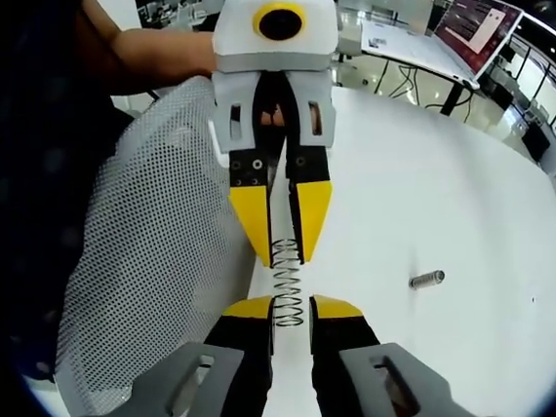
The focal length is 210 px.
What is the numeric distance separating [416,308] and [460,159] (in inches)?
13.12

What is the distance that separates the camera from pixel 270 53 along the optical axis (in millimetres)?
98

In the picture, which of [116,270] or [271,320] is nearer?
[271,320]

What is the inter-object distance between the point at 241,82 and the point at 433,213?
304mm

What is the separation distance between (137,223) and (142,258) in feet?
0.105

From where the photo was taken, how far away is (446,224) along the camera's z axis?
238 millimetres

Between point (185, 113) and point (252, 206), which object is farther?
point (185, 113)

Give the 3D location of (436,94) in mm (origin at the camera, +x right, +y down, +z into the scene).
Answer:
(2019, -1468, 1770)

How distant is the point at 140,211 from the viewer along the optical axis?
148 millimetres

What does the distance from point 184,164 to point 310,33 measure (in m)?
0.157

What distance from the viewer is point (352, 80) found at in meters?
1.827

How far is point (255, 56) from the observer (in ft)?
0.330

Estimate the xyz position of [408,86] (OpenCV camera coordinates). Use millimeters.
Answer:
(1579, -1506, 1836)

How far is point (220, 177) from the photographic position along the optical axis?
233 mm

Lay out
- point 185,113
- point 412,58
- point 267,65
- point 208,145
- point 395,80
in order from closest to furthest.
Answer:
point 267,65
point 185,113
point 208,145
point 412,58
point 395,80

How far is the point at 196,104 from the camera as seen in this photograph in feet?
0.577

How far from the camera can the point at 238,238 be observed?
0.253 metres

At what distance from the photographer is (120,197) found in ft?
0.430

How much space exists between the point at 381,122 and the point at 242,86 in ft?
1.112

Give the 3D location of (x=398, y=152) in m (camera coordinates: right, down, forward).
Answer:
(0.209, -0.098, 0.308)

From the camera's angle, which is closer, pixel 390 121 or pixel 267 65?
pixel 267 65

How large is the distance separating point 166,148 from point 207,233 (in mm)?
102

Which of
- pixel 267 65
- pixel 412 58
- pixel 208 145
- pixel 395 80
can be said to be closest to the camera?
pixel 267 65
